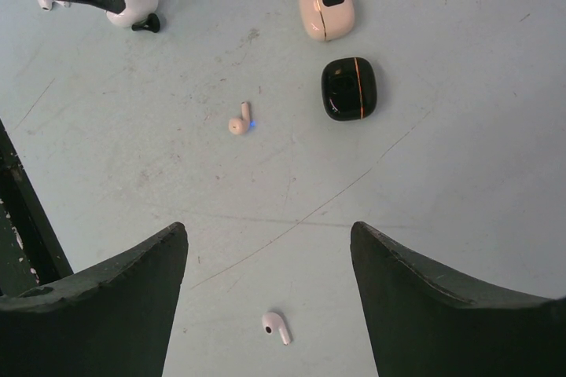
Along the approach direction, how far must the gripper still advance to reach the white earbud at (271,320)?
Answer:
The white earbud at (271,320) is 0.014 m ahead.
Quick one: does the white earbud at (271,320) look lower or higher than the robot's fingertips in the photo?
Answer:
The white earbud at (271,320) is lower in the photo.
